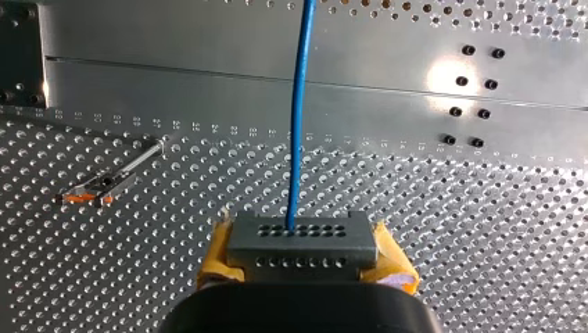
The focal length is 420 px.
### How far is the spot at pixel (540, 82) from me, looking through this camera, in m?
about 0.424 m

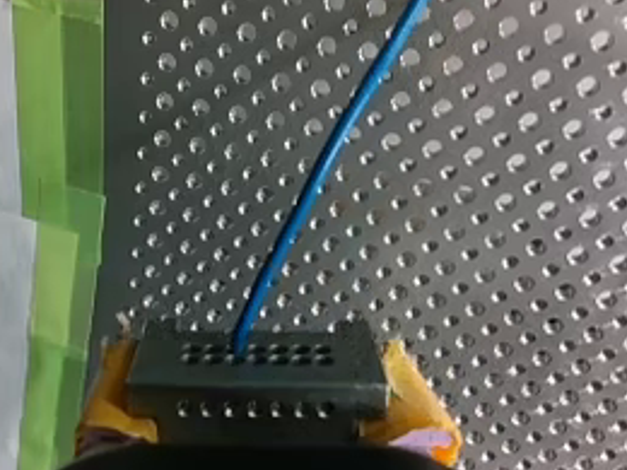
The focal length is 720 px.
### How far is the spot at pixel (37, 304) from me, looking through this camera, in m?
about 0.439 m

